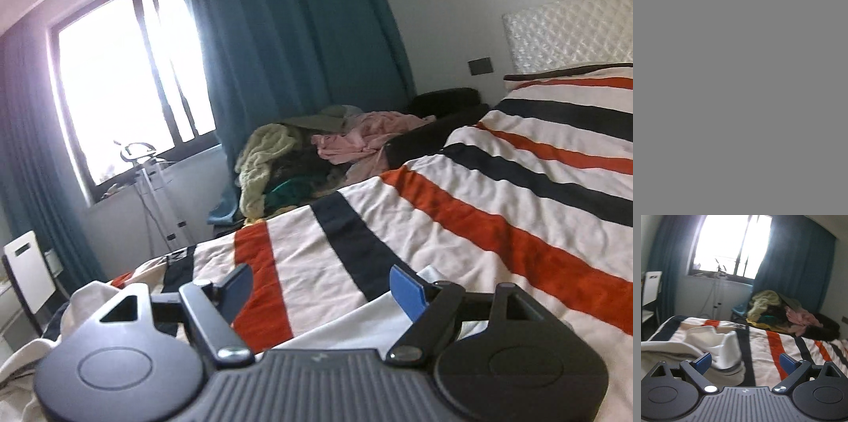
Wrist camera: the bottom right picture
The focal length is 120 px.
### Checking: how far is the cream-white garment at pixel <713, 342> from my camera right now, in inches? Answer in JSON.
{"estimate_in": 20}

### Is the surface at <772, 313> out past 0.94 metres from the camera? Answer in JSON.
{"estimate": true}

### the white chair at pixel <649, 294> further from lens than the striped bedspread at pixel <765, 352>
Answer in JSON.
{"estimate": true}

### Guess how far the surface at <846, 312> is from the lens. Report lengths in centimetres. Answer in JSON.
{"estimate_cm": 133}

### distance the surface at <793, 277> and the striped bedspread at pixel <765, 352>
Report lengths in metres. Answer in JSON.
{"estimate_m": 1.55}

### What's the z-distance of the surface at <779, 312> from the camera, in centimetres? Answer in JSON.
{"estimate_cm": 147}

